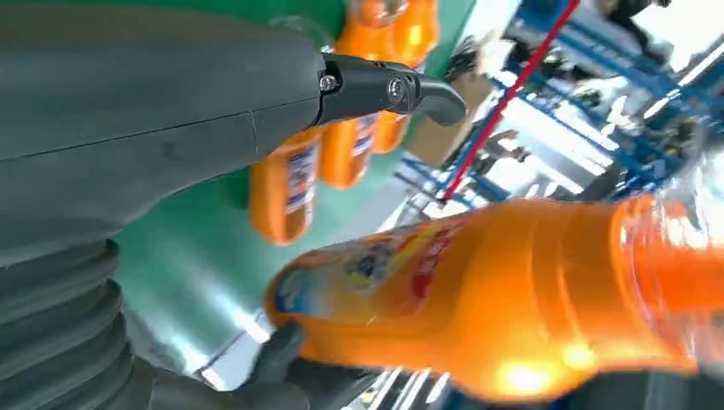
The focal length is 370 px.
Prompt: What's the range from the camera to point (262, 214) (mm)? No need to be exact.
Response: 418 mm

